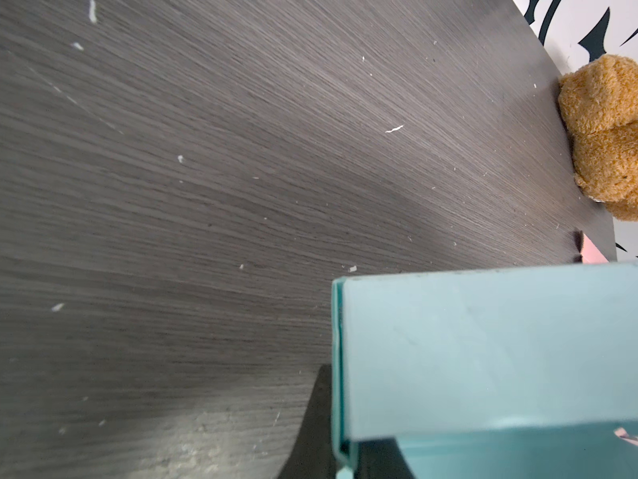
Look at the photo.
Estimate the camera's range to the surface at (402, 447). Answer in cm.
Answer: 14 cm
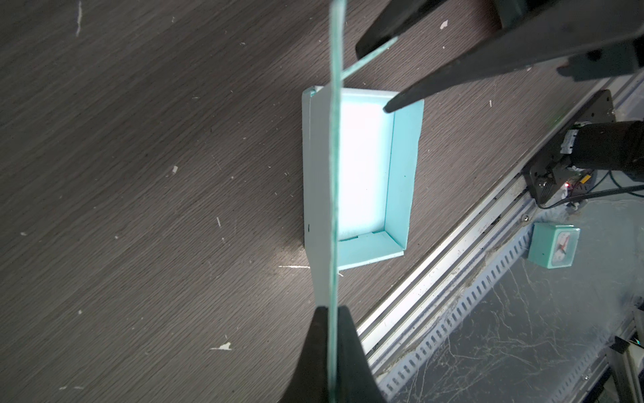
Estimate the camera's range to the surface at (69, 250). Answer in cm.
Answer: 19 cm
